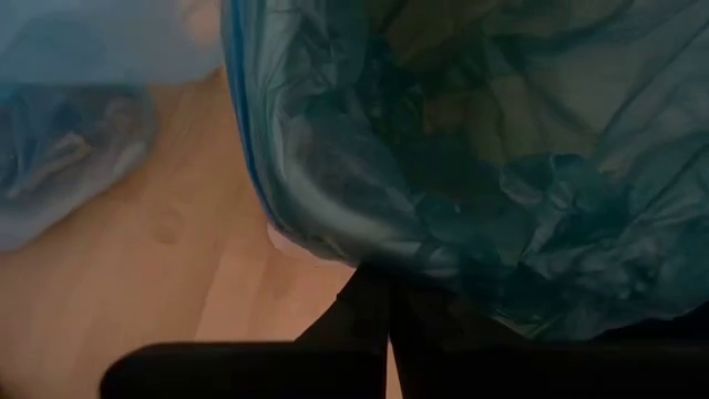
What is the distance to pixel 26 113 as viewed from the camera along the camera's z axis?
26.5cm

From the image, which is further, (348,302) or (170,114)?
(170,114)

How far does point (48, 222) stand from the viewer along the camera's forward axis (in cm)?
28.7

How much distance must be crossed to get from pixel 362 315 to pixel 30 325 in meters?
0.371

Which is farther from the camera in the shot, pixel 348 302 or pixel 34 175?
pixel 34 175

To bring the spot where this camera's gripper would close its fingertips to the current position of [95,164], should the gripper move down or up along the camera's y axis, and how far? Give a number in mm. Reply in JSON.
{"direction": "up", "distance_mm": 50}

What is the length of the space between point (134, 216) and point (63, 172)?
71 millimetres

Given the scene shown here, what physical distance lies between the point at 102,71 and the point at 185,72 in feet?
0.218

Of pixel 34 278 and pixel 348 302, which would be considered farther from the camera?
pixel 34 278

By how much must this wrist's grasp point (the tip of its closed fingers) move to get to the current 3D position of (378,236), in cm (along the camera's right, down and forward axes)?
(-0.4, -1.0, -1.4)

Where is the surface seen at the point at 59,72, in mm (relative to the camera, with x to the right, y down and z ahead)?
(-196, -86, 233)

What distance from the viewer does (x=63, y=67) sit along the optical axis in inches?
9.11

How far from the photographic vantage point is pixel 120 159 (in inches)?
11.93

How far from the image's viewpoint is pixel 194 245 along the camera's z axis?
0.344 meters

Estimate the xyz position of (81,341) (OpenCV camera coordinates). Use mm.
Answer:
(-239, 121, 307)

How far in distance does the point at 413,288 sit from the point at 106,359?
13.68 inches

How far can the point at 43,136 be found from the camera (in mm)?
268

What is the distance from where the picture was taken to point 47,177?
0.271m

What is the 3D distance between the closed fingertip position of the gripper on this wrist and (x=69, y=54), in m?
0.251

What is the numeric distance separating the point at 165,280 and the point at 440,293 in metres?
0.327

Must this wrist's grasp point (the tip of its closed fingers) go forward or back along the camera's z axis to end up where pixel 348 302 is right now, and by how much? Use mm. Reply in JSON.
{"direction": "back", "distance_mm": 38}

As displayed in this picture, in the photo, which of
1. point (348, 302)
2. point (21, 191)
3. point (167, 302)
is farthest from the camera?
point (167, 302)

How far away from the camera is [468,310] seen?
0.068 meters

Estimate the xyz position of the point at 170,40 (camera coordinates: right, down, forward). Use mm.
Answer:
(-138, -120, 263)

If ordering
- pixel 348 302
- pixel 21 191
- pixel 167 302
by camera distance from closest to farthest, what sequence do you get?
1. pixel 348 302
2. pixel 21 191
3. pixel 167 302

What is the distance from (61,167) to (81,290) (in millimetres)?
113

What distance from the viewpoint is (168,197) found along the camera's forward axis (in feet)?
1.129
